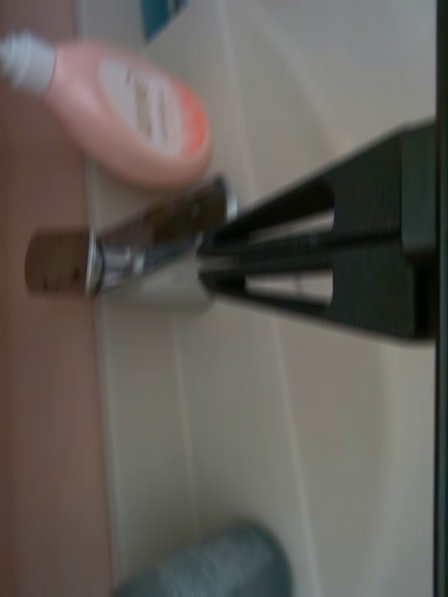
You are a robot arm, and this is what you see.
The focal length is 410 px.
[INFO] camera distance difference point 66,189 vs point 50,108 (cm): 6
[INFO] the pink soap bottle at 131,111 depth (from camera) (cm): 31
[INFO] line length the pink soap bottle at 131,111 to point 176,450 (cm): 27
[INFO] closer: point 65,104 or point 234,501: point 65,104
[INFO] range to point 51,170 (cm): 34
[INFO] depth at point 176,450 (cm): 33
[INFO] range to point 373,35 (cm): 37
